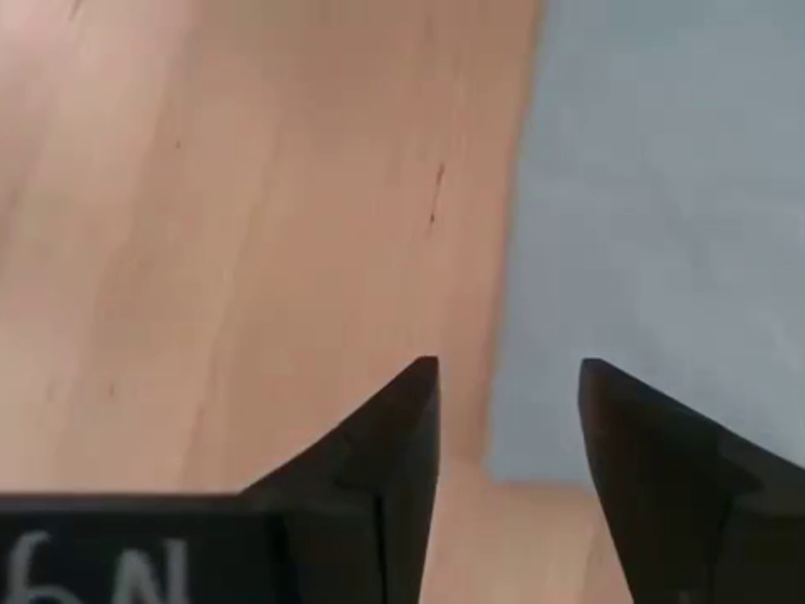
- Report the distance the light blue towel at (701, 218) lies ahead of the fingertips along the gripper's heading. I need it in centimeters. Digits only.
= 8.3
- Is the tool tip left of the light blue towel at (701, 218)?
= yes
